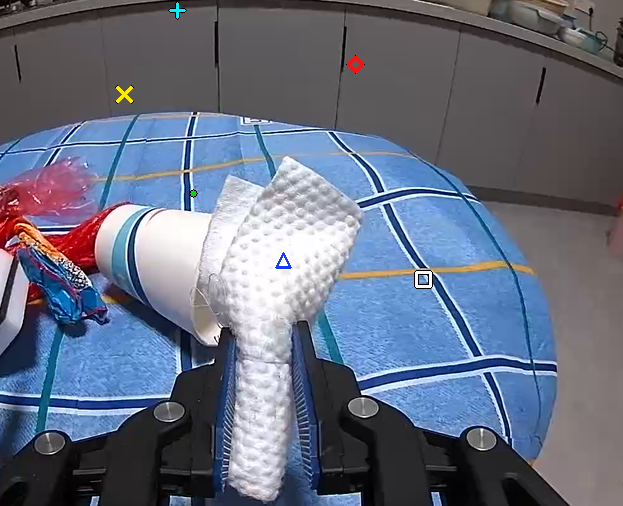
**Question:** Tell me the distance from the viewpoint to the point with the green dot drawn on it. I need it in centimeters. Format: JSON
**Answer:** {"estimate_cm": 32.3}

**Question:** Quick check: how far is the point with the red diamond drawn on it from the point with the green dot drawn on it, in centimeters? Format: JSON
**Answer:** {"estimate_cm": 113.0}

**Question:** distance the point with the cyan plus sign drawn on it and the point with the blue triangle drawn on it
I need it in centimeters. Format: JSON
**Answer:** {"estimate_cm": 132.6}

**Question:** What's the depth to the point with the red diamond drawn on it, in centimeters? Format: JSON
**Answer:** {"estimate_cm": 124.5}

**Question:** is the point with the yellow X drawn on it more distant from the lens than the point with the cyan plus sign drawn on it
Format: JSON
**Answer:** {"estimate": true}

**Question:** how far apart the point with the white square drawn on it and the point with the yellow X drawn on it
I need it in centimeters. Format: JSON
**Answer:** {"estimate_cm": 138.8}

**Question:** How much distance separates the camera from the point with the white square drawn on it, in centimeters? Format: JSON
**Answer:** {"estimate_cm": 25.2}

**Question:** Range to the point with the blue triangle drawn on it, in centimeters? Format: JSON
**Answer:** {"estimate_cm": 12.3}

